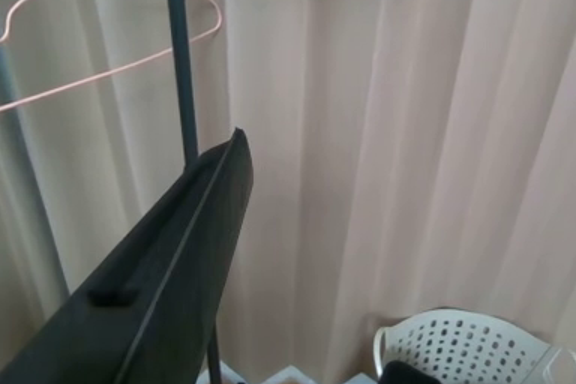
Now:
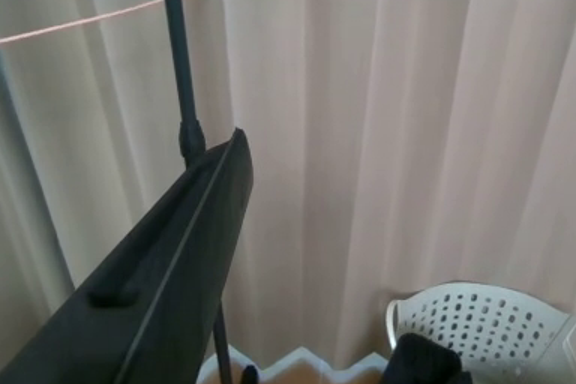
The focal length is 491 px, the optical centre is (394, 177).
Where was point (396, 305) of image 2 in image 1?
[384, 332]
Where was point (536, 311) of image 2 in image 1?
[518, 339]
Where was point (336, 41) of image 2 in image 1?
[334, 83]
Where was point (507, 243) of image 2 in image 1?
[493, 274]
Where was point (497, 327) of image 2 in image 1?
[480, 353]
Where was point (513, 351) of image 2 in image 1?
[496, 376]
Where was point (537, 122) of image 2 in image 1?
[524, 163]
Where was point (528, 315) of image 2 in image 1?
[511, 343]
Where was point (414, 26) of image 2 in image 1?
[409, 72]
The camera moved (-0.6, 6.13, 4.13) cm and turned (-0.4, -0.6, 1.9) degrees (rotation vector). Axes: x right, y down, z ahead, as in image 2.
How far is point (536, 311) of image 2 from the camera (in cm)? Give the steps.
In image 1: (518, 339)
Lens distortion: small
Without the rotation = (518, 339) rotated by (0.4, 0.6, -1.9) degrees = (528, 331)
Parallax in y = 331 − 311 = 20 px
Pixels from centre = 331 − 177 = 154 px
Depth = (focal length × move down − pixels from centre × move ahead) / parallax = (491 × 6.13 − 154 × 4.13) / 20 = (3009.83 − 636.02) / 20 = 2373.81 / 20 = 118.7 cm
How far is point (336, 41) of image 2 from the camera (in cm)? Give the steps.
In image 1: (334, 83)
Lens distortion: small
Without the rotation = (334, 83) rotated by (0.4, 0.6, -1.9) degrees = (336, 82)
Parallax in y = 82 − 41 = 41 px
Pixels from centre = 82 − 177 = -95 px
Depth = (focal length × move down − pixels from centre × move ahead) / parallax = (491 × 6.13 − (-95) × 4.13) / 41 = (3009.83 − (-392.35)) / 41 = 3402.18 / 41 = 83.0 cm
